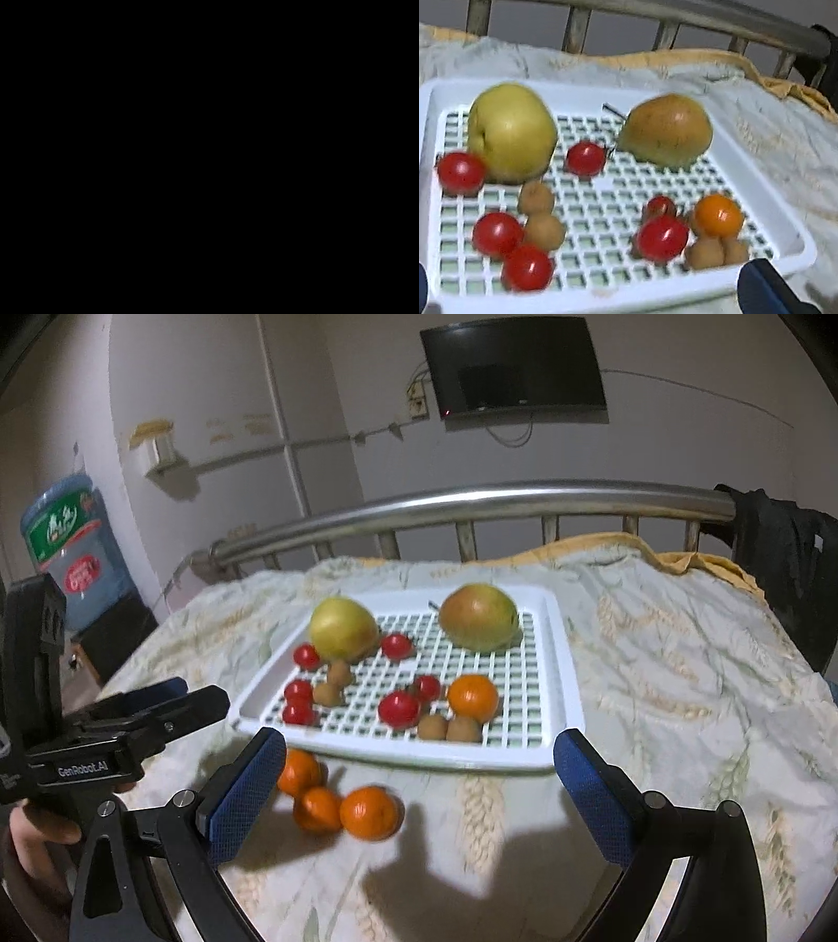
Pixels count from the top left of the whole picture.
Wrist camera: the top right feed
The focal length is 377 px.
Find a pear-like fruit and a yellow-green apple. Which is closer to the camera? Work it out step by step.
Pear-like fruit: at (670, 131), depth ≈ 32.0 cm
Yellow-green apple: at (512, 130), depth ≈ 25.3 cm
Depths: 25.3 < 32.0
Closer to the camera: yellow-green apple
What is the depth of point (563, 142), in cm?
35.0
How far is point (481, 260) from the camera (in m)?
0.227
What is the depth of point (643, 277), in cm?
24.7
